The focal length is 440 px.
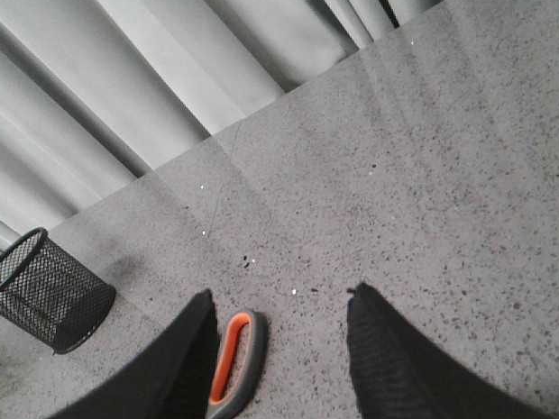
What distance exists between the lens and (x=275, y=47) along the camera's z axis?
0.608 meters

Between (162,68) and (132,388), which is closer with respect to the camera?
(132,388)

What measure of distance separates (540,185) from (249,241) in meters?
0.229

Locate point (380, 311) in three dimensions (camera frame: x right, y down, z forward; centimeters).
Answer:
(2.2, 2.2, 9.5)

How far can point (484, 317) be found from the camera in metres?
0.220

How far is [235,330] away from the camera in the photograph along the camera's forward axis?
31.6 centimetres

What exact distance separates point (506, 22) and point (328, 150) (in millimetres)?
195

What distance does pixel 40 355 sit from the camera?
1.553ft

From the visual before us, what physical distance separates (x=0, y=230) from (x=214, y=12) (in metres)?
0.561

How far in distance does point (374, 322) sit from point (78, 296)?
16.27 inches

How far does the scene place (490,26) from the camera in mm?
409

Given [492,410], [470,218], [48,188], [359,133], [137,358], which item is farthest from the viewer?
[48,188]

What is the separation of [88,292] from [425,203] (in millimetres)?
334

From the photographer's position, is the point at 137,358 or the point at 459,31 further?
the point at 459,31

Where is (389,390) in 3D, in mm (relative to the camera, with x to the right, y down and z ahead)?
(20, 32, 80)

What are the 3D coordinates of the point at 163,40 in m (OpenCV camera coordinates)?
(-0.147, -0.216, 0.564)

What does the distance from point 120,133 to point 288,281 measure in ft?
1.453

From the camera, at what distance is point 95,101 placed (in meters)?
0.623

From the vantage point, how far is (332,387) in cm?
24.3

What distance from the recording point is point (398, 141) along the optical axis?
0.366 meters

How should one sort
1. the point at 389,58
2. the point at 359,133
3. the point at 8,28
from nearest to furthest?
the point at 359,133, the point at 389,58, the point at 8,28

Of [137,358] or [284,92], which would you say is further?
[284,92]

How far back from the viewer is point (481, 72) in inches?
14.43
